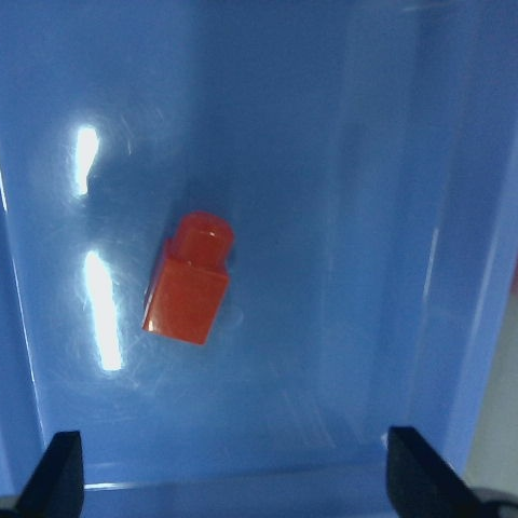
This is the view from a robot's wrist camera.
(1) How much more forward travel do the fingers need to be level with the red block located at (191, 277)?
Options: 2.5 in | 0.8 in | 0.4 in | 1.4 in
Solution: 2.5 in
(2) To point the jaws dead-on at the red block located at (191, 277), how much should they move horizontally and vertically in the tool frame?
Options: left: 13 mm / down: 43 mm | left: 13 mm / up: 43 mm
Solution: left: 13 mm / up: 43 mm
